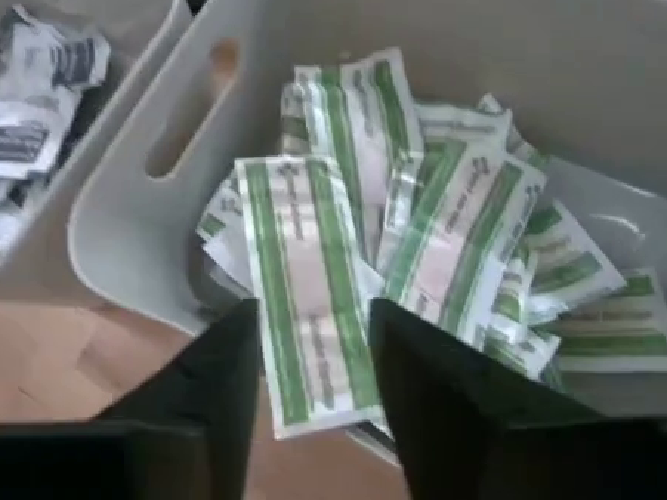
Suppose the robot spins its wrist half a turn around the camera's viewing axis. Would the green-striped sachet at pixel x=577, y=278 then appear left or right of the green-white sachet at pixel x=293, y=196?
1. right
2. left
2. left

When the green-striped sachet at pixel x=577, y=278 is pulled away from the green-white sachet at pixel x=293, y=196, which side of the green-striped sachet at pixel x=577, y=278 goes first, right or left?
1. left
2. right
2. right

Scanning upward from the bottom edge of the image, which of the green-white sachet at pixel x=293, y=196 or the green-striped sachet at pixel x=577, y=278 do you hit last?
1. the green-striped sachet
2. the green-white sachet
2. the green-white sachet

